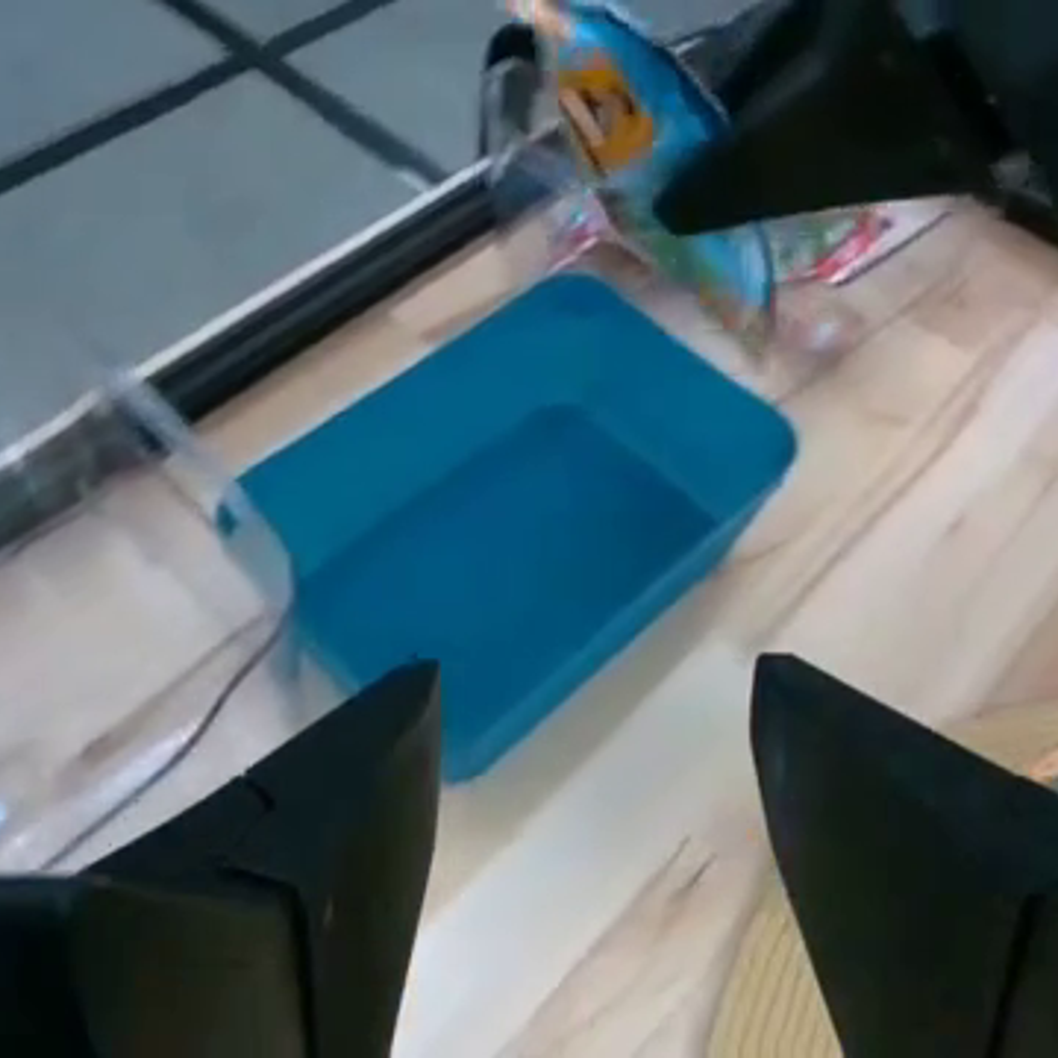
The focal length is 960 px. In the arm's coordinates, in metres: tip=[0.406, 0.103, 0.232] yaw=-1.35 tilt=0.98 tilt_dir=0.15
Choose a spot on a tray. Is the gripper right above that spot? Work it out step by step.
Tray: pixel (512, 545)
Going straight down, the gripper lands at: (482, 1033)
Offset right in the image: about 0.008 m
Offset up in the image: about 0.183 m
Image right, in the arm's axes = (cos(yaw), sin(yaw)) = (cos(-1.35), sin(-1.35)) = (0.219, -0.976)
Image up, in the arm's axes = (-sin(yaw), cos(yaw)) = (0.976, 0.219)
Move = offset right * image right + offset up * image up = 0.008 * (0.219, -0.976) + 0.183 * (0.976, 0.219) = (0.180, 0.032) m
Goal = tip + move = (0.406, 0.103) + (0.180, 0.032) = (0.586, 0.135) m
Length of the move = sqrt(0.180^2 + 0.032^2) = 0.183 m
Lined up (within 0.02 m)? 0.183 >= 0.02, so no
